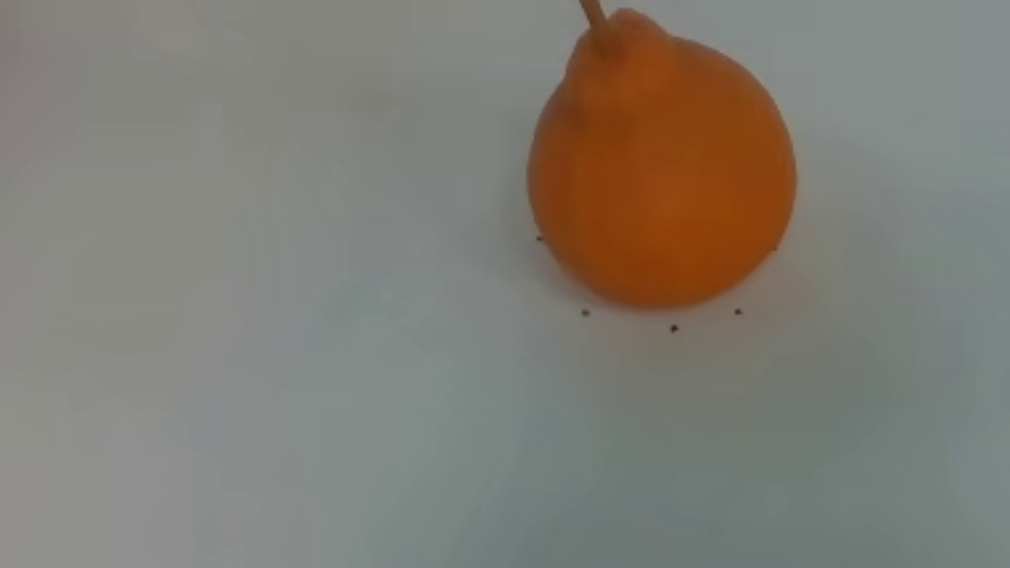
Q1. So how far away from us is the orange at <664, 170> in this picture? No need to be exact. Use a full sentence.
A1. The orange at <664, 170> appears at a camera distance of 44 centimetres.

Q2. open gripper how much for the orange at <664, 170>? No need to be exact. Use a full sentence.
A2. Measured across, the orange at <664, 170> comes to 8 centimetres.

